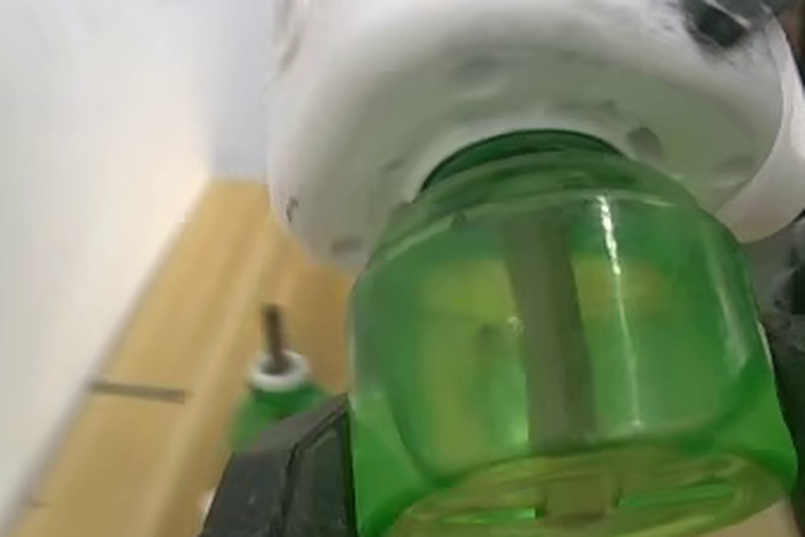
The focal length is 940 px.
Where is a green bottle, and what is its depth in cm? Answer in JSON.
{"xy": [564, 393], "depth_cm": 7.5}
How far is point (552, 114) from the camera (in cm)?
9.0
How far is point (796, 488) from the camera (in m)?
0.087
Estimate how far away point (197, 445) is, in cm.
39.9
